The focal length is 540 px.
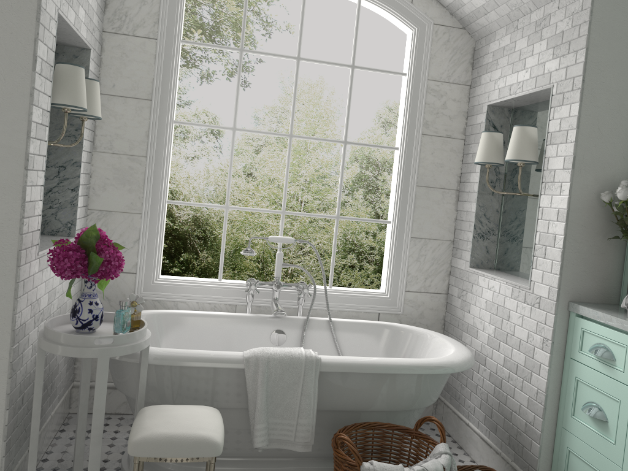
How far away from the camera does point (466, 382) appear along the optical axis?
354cm

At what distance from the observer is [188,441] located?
2.05 m

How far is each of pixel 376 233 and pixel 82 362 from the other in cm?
695

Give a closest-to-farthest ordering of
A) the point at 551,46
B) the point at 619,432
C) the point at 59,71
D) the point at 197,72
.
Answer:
the point at 619,432
the point at 59,71
the point at 551,46
the point at 197,72

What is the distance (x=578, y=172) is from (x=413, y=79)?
4.71 ft

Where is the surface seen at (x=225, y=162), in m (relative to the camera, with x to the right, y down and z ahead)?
(-1.39, -0.80, 8.59)

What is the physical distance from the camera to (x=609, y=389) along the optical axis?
2434 mm

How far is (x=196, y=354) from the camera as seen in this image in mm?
2537

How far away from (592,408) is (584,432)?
0.48 ft

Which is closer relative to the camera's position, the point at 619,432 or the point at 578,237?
the point at 619,432

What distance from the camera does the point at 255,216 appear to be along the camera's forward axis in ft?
28.6

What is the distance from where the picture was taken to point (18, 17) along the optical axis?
2194mm

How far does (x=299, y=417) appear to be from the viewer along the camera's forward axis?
256 centimetres

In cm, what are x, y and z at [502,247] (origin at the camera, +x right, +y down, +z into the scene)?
(125, 23, 360)

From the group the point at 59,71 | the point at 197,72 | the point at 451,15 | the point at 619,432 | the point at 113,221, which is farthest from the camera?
the point at 197,72

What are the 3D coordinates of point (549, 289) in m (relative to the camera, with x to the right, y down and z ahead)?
(1.21, 0.39, 2.79)

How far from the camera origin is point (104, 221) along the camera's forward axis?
3.45m

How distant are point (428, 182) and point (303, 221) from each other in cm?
514

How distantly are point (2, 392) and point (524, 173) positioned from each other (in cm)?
304

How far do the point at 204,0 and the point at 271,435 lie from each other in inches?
292

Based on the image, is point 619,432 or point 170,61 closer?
point 619,432

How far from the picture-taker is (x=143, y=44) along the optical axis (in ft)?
11.3

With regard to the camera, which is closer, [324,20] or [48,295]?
[48,295]
